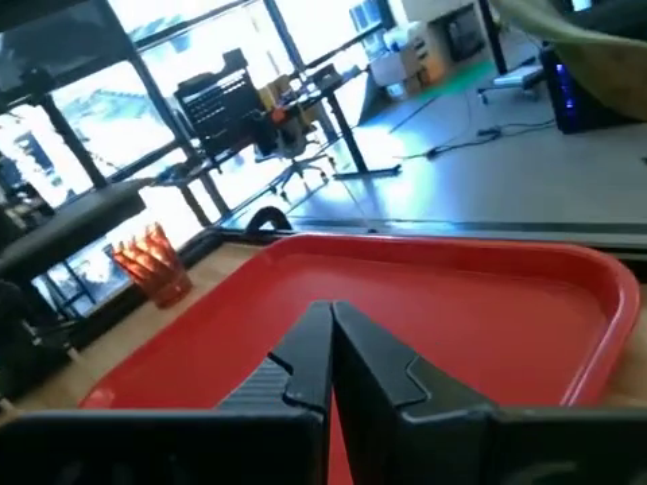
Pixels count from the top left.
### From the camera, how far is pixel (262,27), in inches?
Approximately 164.4 inches.

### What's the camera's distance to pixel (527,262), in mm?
Its depth is about 358 millimeters.

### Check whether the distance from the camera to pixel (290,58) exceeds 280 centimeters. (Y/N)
Y

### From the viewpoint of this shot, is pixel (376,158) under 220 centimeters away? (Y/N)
N

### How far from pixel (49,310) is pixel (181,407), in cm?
Around 65.4 centimeters, point to point.

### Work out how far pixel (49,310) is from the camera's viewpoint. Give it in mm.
Somewhere near 888 millimeters.

